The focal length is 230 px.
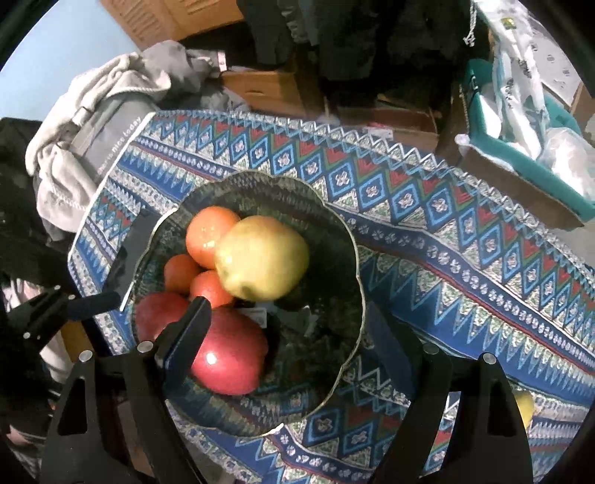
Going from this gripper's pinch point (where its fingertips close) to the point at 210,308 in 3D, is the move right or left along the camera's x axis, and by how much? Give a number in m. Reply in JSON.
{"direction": "left", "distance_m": 0.041}

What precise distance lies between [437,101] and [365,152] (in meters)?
0.479

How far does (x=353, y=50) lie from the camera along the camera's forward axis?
0.284 metres

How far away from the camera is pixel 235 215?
0.221m

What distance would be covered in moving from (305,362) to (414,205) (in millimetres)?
171

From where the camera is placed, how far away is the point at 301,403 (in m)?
0.160

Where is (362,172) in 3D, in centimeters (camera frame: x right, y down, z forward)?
(7.7, -7.0, 22.2)

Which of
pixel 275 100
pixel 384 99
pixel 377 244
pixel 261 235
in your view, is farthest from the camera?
pixel 275 100

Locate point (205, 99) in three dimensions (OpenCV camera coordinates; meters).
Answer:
(-0.288, -0.493, 0.652)

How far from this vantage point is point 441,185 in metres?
0.171

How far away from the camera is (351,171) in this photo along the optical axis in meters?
0.225

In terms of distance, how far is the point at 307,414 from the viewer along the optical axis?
0.393 ft

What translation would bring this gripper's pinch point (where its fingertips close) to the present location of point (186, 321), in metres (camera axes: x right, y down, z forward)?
(-0.045, -0.002, -0.041)

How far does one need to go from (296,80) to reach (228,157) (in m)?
0.462

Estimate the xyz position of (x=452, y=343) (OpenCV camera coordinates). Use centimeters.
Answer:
(14.0, 8.7, 14.4)

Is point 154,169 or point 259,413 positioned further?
point 154,169

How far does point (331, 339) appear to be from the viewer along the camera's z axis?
17.8cm

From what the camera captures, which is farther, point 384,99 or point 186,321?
point 384,99

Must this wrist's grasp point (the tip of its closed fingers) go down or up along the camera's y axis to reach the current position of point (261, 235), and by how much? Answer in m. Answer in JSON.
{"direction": "up", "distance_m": 0.040}

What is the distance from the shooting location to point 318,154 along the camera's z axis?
0.241m

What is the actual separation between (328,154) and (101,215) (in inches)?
16.94

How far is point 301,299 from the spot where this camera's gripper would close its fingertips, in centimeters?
7.6

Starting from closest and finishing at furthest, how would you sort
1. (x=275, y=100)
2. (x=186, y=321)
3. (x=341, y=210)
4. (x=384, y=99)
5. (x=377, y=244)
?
(x=186, y=321)
(x=377, y=244)
(x=341, y=210)
(x=384, y=99)
(x=275, y=100)

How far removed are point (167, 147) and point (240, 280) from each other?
1.022 feet

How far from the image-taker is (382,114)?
1.739ft

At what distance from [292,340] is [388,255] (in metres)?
0.112

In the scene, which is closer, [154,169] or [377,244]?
[377,244]
